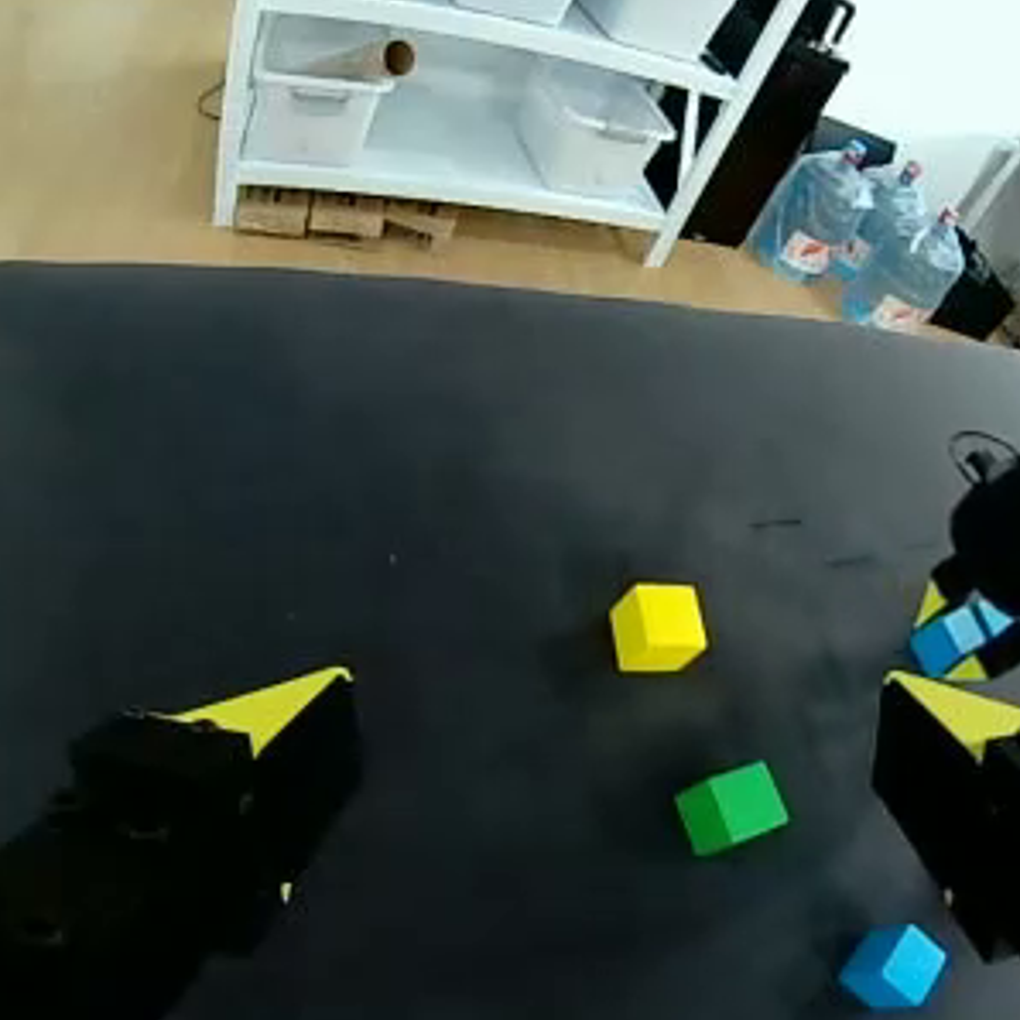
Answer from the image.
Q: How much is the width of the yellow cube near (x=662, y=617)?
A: 3.9 centimetres
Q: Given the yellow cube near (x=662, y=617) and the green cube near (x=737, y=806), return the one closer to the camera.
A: the green cube
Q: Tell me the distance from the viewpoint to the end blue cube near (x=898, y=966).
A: 22.2 centimetres
